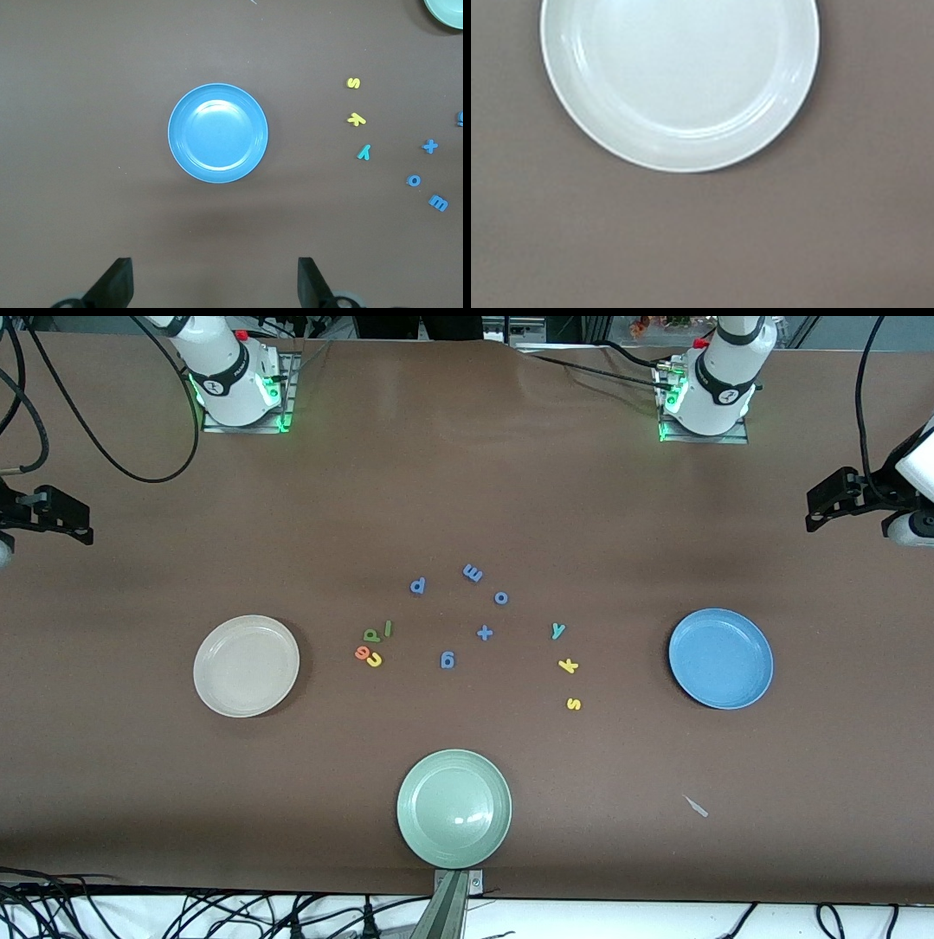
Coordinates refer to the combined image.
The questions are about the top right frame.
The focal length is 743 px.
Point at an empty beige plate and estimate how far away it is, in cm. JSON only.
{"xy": [680, 29], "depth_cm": 54.6}
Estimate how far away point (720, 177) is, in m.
0.573
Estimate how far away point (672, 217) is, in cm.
57.9
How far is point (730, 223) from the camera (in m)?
0.580
